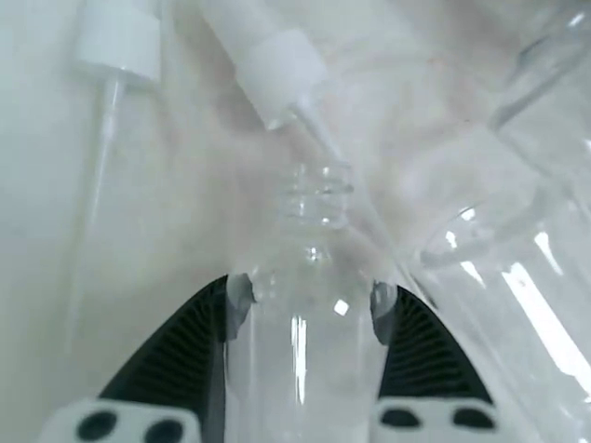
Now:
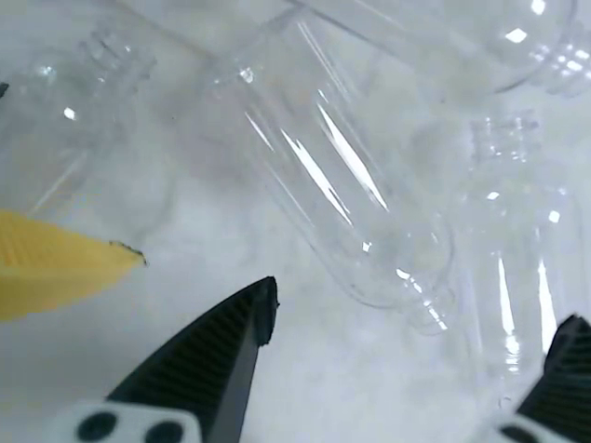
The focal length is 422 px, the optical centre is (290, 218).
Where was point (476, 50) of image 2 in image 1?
out of view
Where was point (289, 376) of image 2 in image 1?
out of view
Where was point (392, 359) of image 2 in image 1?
out of view
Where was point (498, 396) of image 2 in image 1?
out of view
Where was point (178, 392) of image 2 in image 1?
on the gripper
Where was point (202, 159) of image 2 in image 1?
hidden
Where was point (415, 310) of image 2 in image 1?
out of view
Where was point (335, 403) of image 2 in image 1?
out of view
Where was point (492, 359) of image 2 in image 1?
out of view
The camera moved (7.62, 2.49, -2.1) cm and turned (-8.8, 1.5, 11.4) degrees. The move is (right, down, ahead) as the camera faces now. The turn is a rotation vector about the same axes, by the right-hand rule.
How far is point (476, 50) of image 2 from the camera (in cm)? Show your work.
In image 1: out of view, so can't triangulate
Depth ≈ 15.1 cm
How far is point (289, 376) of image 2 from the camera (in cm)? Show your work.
In image 1: out of view, so can't triangulate
Depth ≈ 18.5 cm
